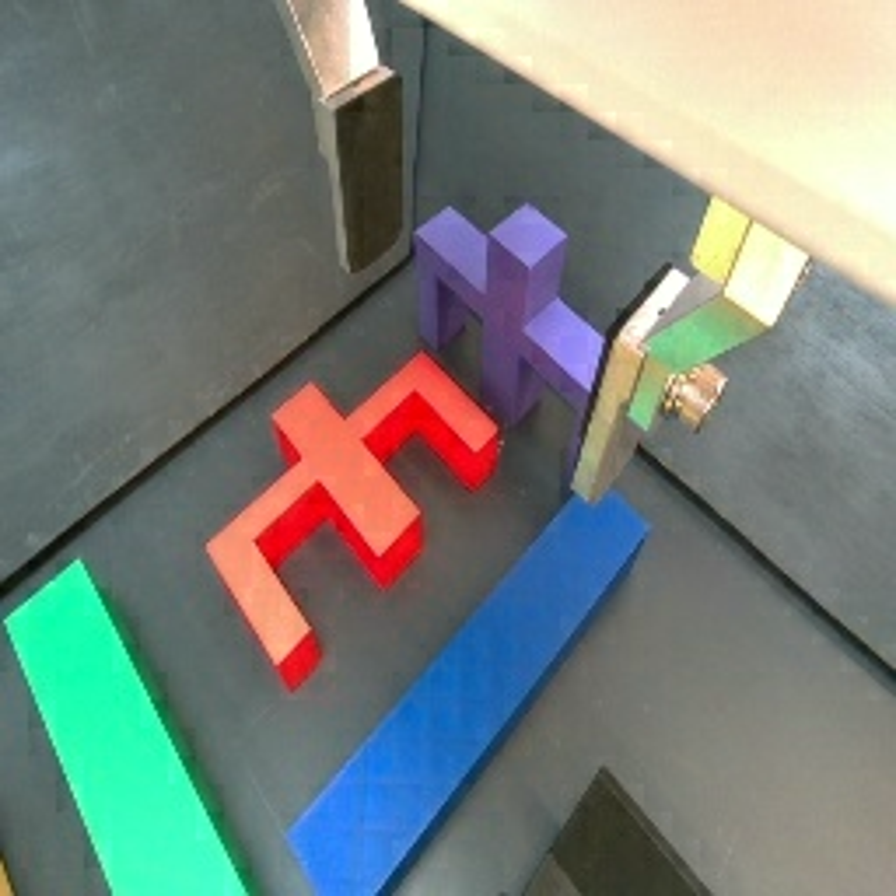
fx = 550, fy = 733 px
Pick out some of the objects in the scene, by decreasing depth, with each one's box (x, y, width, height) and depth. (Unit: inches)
1. red trident-shaped block: [206, 354, 291, 336], 12.1 in
2. purple trident-shaped block: [416, 206, 186, 224], 11.7 in
3. blue rectangular block: [287, 494, 361, 402], 8.8 in
4. green rectangular block: [7, 564, 241, 332], 8.6 in

